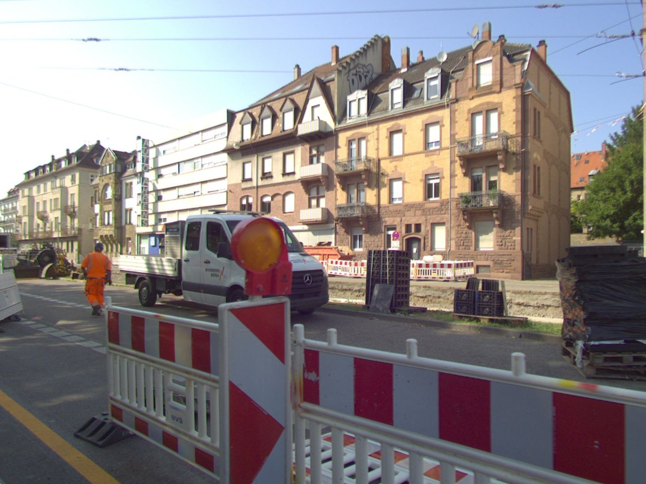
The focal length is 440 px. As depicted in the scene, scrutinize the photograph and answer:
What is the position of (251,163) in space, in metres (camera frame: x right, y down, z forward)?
(-6.95, -7.40, 43.09)

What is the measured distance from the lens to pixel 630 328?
38.6 ft

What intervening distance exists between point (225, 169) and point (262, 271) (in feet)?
128

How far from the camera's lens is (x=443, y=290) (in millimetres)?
17127

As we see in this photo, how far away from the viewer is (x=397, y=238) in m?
29.4

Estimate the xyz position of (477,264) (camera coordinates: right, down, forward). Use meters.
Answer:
(9.76, 1.38, 27.73)

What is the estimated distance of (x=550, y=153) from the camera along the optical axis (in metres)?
31.6

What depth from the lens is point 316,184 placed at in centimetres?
3745

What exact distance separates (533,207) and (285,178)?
21.3 m

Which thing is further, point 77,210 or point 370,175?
point 77,210

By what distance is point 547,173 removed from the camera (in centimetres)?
3073

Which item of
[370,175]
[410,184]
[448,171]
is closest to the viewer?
[448,171]

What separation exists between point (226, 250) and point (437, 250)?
23412mm

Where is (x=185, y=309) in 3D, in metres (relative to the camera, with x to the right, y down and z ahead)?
(-3.50, 1.68, 11.29)

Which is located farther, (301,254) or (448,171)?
(448,171)

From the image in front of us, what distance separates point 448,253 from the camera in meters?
29.1

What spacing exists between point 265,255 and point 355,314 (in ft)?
7.67

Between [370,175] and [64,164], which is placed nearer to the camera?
[370,175]

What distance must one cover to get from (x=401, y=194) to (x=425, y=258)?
7352 mm

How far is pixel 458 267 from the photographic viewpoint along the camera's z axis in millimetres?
24742

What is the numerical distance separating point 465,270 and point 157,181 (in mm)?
42679

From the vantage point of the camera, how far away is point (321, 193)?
3726 centimetres

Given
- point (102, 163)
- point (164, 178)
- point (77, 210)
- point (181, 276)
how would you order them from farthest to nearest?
point (77, 210) > point (102, 163) > point (164, 178) > point (181, 276)
